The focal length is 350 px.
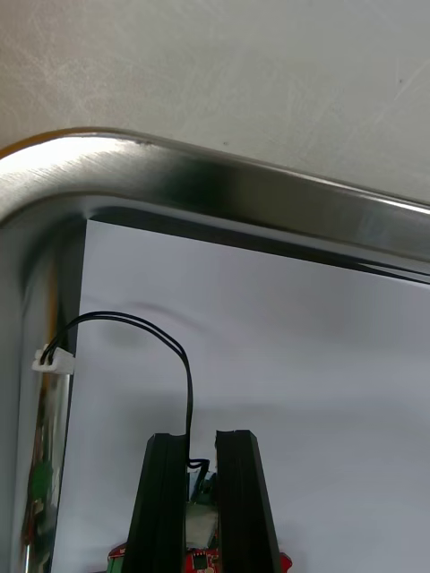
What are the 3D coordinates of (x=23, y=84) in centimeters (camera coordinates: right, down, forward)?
(-4.6, -4.9, 8.8)

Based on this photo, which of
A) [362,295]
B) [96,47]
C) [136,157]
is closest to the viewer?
[136,157]

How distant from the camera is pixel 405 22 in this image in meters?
0.09

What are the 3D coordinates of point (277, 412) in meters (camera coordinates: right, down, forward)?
(0.024, 0.046, 0.120)

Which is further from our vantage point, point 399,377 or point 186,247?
point 399,377

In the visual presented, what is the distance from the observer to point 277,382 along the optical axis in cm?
11.6

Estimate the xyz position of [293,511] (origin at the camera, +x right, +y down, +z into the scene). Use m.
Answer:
(0.034, 0.091, 0.136)

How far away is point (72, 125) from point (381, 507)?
175mm

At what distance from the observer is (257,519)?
0.249ft

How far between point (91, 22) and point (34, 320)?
7.5 centimetres

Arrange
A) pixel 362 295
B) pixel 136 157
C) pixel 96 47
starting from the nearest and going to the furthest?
pixel 136 157, pixel 96 47, pixel 362 295

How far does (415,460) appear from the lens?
0.13 metres

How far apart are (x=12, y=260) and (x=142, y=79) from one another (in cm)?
5.5

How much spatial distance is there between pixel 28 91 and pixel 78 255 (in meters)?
0.04

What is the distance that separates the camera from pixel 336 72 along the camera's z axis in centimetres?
9.1

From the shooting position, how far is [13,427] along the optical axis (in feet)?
0.32

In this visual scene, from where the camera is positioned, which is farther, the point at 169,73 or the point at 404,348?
the point at 404,348

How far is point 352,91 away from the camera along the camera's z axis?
0.09m

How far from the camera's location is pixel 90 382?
110 millimetres

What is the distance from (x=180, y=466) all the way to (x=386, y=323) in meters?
0.08

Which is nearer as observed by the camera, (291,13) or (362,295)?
(291,13)

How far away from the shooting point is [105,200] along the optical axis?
7.0 centimetres

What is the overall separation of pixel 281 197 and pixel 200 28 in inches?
2.05
